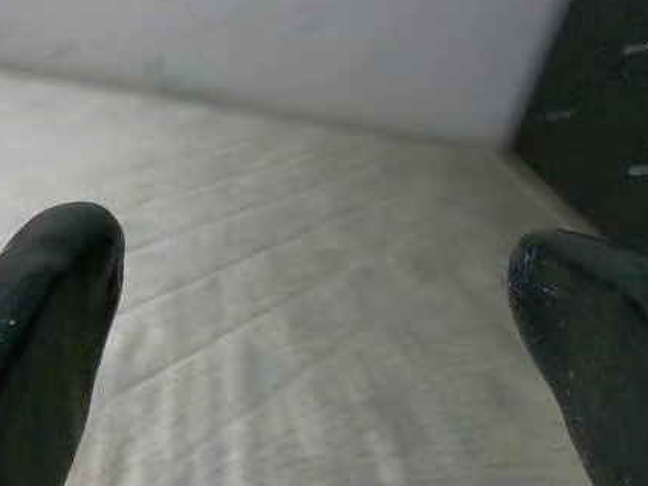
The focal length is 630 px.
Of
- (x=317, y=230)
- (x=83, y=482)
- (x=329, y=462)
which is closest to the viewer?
(x=83, y=482)

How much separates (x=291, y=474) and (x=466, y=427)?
0.717 feet

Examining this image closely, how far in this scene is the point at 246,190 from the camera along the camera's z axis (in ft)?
3.357

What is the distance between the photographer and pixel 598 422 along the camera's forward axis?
0.084 meters

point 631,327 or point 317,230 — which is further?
point 317,230

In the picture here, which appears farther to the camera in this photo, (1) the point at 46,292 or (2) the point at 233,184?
(2) the point at 233,184

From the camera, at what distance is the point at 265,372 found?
67.6 cm

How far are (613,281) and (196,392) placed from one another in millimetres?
585

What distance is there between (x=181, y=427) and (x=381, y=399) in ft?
0.733

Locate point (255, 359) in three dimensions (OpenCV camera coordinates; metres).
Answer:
(-0.076, 0.128, 0.688)

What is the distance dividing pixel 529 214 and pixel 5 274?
4.110ft

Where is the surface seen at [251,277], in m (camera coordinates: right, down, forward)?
(-0.097, 0.045, 0.818)

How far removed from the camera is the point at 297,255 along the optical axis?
893 mm

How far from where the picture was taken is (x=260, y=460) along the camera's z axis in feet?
1.892

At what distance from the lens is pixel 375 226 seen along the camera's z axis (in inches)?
40.53

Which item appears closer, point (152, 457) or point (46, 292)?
point (46, 292)

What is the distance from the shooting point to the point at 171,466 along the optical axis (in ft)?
1.785

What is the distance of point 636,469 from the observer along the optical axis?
7.7 cm

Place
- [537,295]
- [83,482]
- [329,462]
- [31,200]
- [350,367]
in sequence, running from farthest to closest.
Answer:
[31,200], [350,367], [329,462], [83,482], [537,295]

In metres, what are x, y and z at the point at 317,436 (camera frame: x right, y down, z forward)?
(-0.008, 0.189, 0.620)

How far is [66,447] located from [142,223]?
0.807m

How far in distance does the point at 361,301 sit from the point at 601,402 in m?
0.758

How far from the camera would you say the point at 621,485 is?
8.0 centimetres
